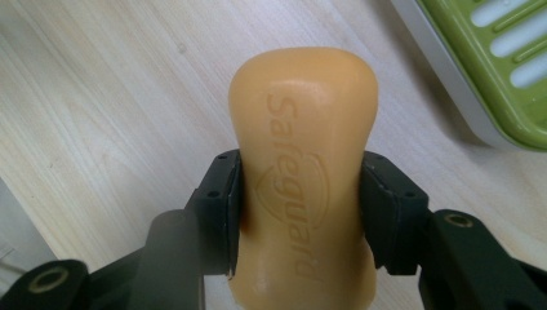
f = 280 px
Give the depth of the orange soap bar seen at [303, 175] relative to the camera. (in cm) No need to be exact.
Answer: Estimated at 7 centimeters.
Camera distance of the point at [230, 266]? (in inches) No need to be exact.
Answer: I'd say 3 inches.
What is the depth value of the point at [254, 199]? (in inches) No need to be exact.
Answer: Somewhere near 3 inches.
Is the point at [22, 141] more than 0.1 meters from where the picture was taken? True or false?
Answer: true
